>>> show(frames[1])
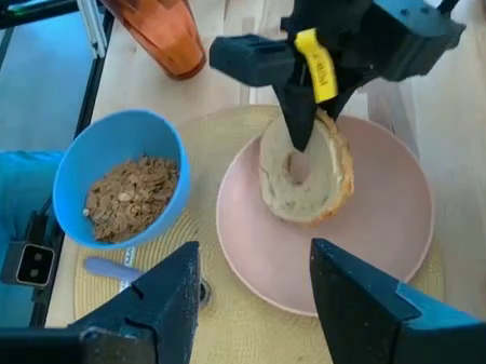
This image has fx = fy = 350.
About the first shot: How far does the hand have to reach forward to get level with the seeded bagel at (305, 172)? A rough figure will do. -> Roughly 218 mm ahead of the tips.
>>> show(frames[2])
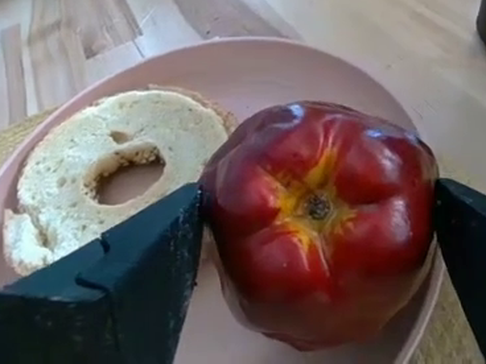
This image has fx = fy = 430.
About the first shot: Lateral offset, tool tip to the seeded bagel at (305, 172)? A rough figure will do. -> My estimate is 65 mm to the right.
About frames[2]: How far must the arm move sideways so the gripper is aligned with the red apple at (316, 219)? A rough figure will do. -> Roughly 2 mm to the left.
